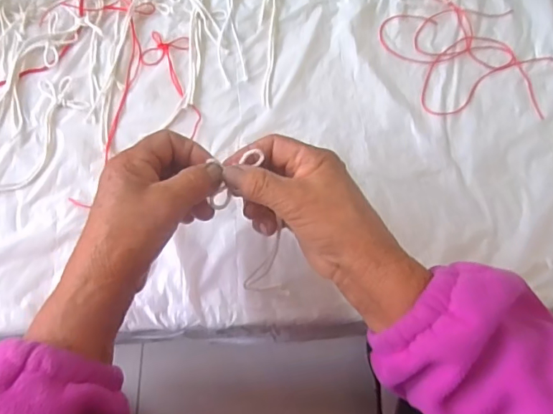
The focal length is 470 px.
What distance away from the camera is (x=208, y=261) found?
1.347ft

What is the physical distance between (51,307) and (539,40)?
0.553 meters

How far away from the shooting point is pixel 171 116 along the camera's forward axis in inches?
17.71

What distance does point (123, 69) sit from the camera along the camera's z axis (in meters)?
0.463

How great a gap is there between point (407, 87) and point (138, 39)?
283 millimetres

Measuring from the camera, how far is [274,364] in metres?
0.780

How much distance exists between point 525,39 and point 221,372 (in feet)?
2.068

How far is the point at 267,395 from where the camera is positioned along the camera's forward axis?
2.519 ft

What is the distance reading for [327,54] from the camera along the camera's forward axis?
1.635 ft

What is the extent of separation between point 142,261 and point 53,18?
0.332 metres

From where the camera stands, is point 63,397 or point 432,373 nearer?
point 63,397

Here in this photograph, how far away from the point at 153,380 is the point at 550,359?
2.049 feet

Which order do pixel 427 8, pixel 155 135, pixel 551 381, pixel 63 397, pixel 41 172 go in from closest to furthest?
pixel 63 397 → pixel 551 381 → pixel 155 135 → pixel 41 172 → pixel 427 8

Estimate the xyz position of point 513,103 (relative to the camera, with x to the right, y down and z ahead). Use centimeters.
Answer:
(24.5, -10.9, 50.3)

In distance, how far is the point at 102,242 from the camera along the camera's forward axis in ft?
0.891

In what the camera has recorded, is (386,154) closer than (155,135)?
No

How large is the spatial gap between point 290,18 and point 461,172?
24.1 cm

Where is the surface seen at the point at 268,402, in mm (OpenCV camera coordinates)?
(-14, 304, 765)

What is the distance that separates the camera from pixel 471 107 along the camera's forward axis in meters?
0.494

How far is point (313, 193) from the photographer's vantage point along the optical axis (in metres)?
0.306

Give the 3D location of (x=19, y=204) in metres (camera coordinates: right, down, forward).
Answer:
(-0.230, -0.002, 0.410)

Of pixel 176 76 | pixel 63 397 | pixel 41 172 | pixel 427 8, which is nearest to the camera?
pixel 63 397

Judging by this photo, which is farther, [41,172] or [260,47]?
[260,47]
